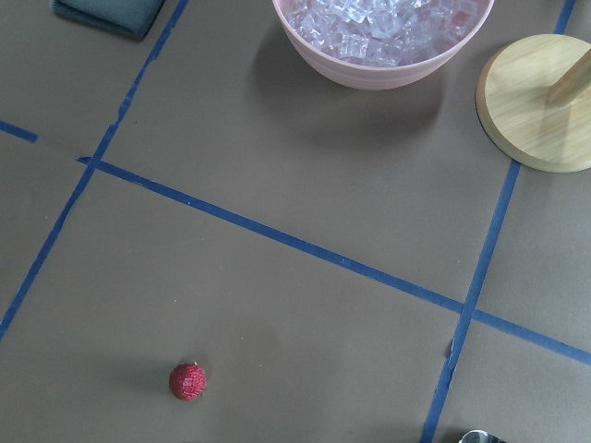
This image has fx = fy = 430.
[request] Quick one: depth of point column 278, row 347? Give it in centimeters. Roughly is fine. Digits only.
[reply] 39
[request] Point column 427, row 158 to point column 355, row 197, how far? Give it in centimeters. Roughly is fine. Digits only.
[reply] 8
[request] Please compute the straight-line distance between point column 480, row 137 and point column 137, row 178. Give it in centimeters. Roughly is fine. Digits only.
[reply] 35
[request] What depth does the camera see point column 137, row 178 at? Give it in centimeters. Roughly is fine. Digits only.
[reply] 44
[request] Taking 100 centimeters as the threshold, is point column 480, row 137 beyond it from the camera?
[reply] no
[request] Looking at this photo, what's the depth of point column 550, row 86? Give it in centimeters. Roughly is fine. Digits only.
[reply] 42
